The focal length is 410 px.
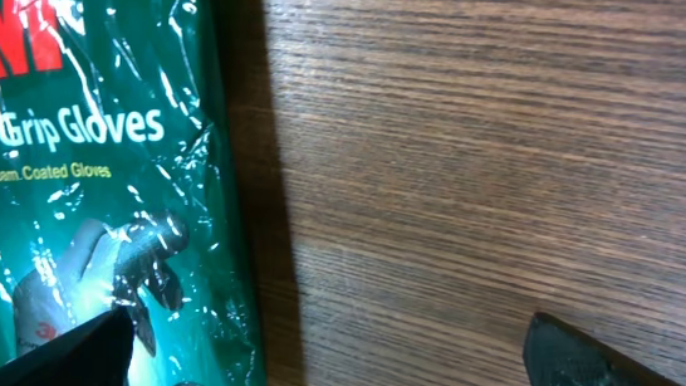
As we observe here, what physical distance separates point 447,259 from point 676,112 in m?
0.057

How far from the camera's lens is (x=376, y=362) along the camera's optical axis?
0.397 ft

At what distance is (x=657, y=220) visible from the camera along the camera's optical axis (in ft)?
0.292

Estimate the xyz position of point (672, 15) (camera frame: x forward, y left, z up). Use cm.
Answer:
(7.8, -6.3, 3.4)

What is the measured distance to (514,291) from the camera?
10.3cm

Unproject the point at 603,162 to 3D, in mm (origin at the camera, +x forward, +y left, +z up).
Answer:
(89, -56, 7)

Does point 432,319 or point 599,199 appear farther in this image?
point 432,319

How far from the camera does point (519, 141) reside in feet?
0.303

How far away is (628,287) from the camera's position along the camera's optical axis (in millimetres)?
95

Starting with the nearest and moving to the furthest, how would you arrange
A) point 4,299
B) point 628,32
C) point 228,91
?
point 628,32 → point 228,91 → point 4,299

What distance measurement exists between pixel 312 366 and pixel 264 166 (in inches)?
2.54

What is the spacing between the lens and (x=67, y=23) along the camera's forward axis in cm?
9.9

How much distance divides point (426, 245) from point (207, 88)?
66 mm

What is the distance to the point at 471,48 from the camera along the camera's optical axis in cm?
8.9

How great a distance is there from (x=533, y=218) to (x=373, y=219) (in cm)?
3.8

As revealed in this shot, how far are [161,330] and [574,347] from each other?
4.21 inches

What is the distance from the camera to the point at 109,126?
0.104 m

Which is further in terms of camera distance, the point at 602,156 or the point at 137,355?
the point at 137,355

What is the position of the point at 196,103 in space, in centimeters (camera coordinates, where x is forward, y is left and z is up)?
(9.4, 3.4, 2.1)

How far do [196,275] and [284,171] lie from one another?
0.122 feet

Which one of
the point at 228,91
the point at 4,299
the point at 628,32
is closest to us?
the point at 628,32

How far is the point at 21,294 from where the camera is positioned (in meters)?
0.139

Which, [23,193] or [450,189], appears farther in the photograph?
[23,193]
